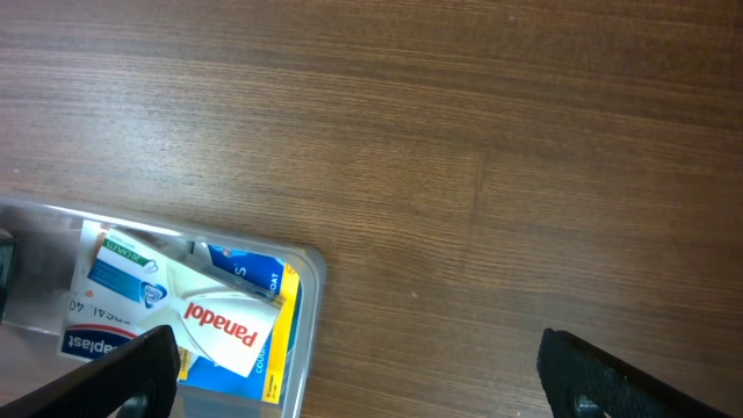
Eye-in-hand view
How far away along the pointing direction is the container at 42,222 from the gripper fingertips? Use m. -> 0.206m.
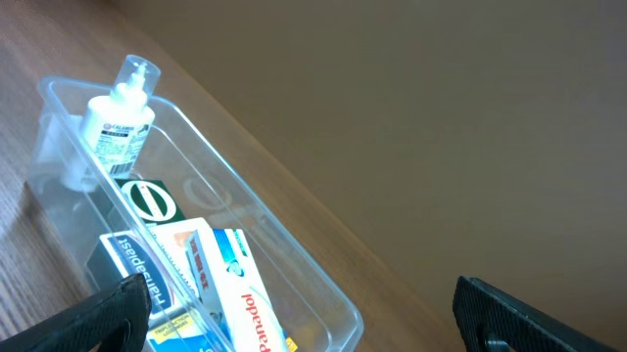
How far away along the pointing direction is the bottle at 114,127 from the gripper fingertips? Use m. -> 0.200m.
